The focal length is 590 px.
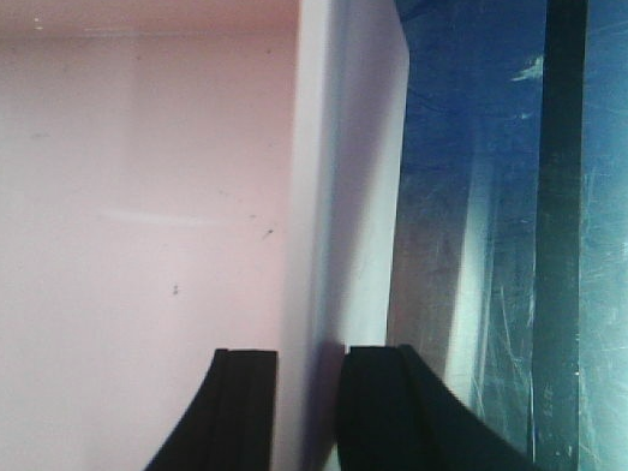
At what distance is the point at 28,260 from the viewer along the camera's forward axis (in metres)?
0.208

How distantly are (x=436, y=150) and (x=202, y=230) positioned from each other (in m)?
0.105

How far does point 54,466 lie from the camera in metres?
0.204

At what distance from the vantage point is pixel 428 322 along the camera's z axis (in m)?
0.227

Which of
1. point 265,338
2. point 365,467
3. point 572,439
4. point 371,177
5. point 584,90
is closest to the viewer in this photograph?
point 365,467

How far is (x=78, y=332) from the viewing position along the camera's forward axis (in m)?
0.203

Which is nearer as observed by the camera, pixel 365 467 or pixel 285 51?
pixel 365 467

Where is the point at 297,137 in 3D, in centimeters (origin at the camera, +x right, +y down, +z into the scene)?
(-0.3, -1.5, 9.1)

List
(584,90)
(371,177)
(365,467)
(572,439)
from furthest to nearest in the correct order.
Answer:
(584,90), (572,439), (371,177), (365,467)

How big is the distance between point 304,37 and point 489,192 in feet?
0.558

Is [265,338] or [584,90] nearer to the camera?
[265,338]

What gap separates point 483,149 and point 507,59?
41 mm

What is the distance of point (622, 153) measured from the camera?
0.234 metres

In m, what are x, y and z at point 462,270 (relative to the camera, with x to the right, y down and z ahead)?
(0.057, 0.014, 0.229)

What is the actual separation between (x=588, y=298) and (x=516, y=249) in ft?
0.101

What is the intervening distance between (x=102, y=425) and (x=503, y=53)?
8.46 inches

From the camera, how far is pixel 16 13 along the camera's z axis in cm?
19.2

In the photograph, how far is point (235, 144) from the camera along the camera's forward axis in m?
0.191

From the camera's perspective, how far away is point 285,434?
0.085m

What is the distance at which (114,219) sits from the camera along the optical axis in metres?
0.200

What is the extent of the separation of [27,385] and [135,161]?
0.086 meters

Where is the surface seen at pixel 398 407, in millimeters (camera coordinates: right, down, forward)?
(13, 27, 92)

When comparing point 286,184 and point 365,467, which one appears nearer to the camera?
point 365,467
